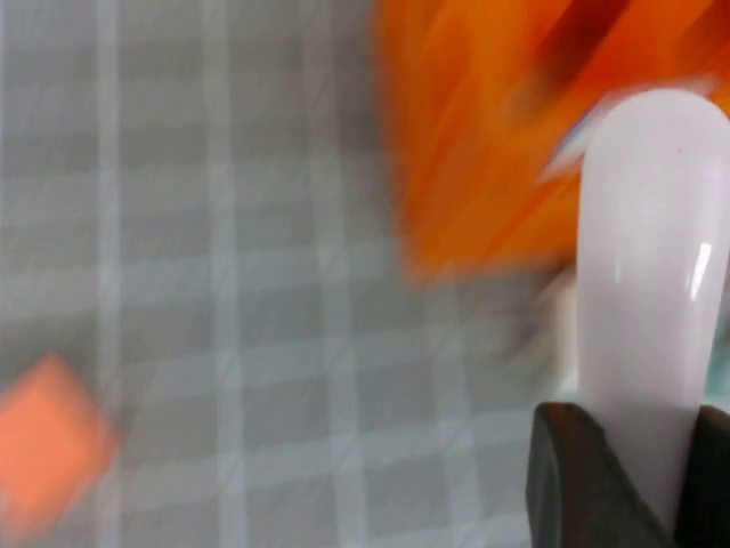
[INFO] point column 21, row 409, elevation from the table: 35 mm
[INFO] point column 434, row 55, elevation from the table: 90 mm
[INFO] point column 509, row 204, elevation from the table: 96 mm
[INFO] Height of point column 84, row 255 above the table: 0 mm
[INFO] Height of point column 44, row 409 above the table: 38 mm
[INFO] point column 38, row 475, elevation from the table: 39 mm
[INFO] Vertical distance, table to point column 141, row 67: 0 mm
